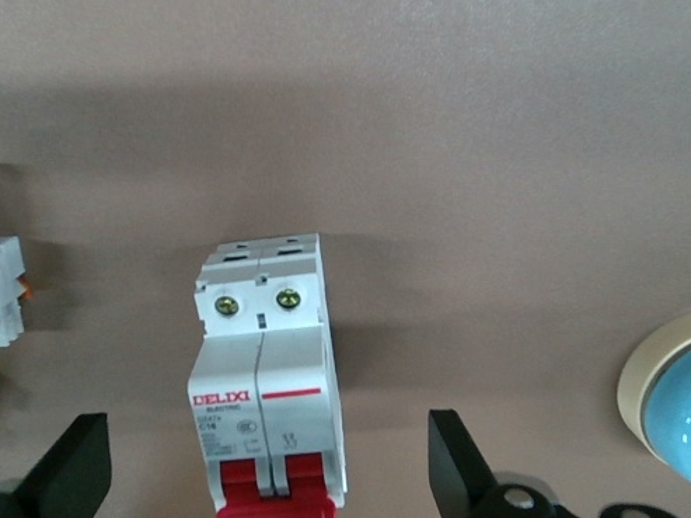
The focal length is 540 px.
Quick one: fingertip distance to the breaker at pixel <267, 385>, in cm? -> Around 3.3 centimetres to the breaker at pixel <267, 385>.
